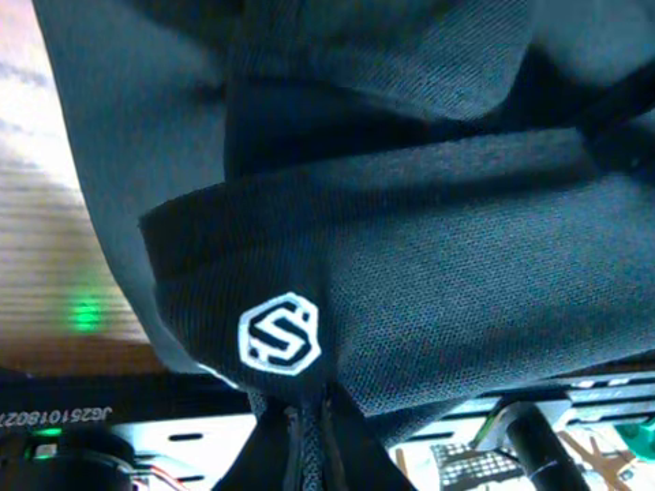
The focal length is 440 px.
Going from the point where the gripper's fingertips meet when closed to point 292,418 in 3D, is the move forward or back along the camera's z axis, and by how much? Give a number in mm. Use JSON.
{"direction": "back", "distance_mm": 18}

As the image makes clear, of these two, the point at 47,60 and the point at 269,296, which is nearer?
the point at 269,296

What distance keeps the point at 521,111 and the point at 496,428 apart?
0.609 feet

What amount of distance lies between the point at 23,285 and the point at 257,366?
4.93 inches

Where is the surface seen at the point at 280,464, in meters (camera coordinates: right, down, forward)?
(-0.007, 0.030, 0.061)

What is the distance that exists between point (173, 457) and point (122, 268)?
3.61 inches

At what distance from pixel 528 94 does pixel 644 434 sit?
0.917 ft

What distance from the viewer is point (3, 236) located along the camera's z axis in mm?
151

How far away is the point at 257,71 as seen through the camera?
0.116m

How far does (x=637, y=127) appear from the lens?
0.553 feet

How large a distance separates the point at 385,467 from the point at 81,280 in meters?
0.151

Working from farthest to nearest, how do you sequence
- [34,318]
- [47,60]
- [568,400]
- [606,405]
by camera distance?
1. [606,405]
2. [568,400]
3. [34,318]
4. [47,60]

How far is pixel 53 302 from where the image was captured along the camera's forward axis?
0.173m

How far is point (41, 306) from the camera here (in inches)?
6.81

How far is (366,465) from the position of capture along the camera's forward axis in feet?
0.200

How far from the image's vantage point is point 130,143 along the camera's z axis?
138mm

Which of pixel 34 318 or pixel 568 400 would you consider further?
pixel 568 400

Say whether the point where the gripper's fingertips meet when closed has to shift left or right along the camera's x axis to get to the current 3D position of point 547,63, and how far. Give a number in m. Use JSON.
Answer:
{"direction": "right", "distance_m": 0.080}

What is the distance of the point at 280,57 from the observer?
0.113 metres

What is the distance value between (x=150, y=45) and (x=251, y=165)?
0.141ft

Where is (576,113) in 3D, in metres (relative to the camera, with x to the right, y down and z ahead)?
(0.095, -0.050, 0.171)

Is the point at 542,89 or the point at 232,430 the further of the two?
the point at 232,430

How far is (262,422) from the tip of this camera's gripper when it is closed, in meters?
0.024

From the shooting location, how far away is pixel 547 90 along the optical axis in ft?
0.529

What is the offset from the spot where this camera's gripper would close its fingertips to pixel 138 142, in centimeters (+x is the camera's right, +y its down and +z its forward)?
(-5.6, -6.7, 4.3)

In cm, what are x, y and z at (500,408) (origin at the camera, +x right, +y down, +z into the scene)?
(9.8, 9.2, 25.3)

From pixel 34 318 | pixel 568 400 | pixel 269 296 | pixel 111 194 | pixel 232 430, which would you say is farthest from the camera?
pixel 568 400
